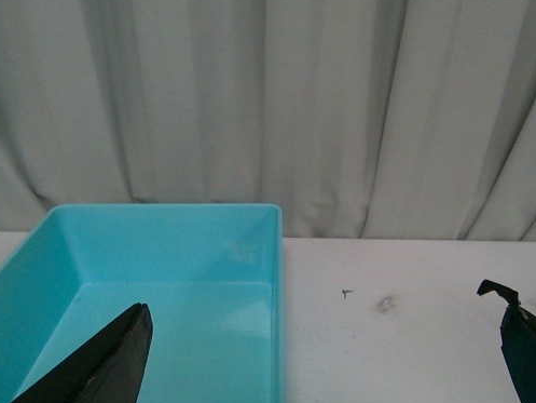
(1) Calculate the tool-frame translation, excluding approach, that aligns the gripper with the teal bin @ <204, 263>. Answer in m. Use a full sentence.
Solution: To center the teal bin @ <204, 263> on the tool axis, the gripper moves 0.092 meters to the left and 0.220 meters down.
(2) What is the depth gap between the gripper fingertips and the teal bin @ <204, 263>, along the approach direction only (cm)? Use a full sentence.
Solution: The axial distance from the jaws to the teal bin @ <204, 263> is 31.7 centimeters.
